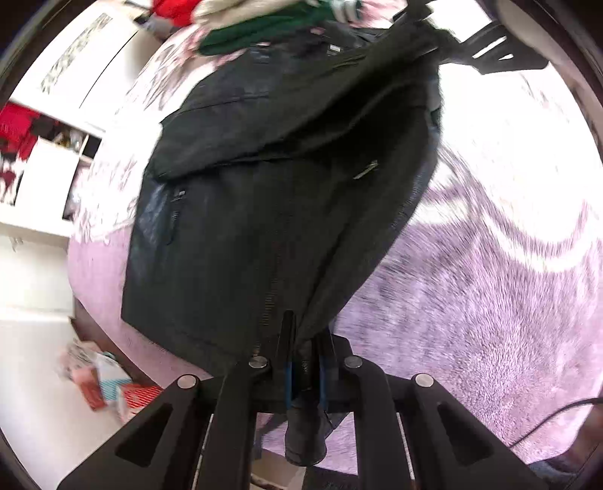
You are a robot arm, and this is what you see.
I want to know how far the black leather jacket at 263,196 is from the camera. 8 inches
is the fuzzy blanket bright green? No, it's mostly light purple.
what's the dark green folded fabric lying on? the bed
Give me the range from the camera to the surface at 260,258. 8 inches
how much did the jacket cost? Can't tell the jacket's price from a photo.
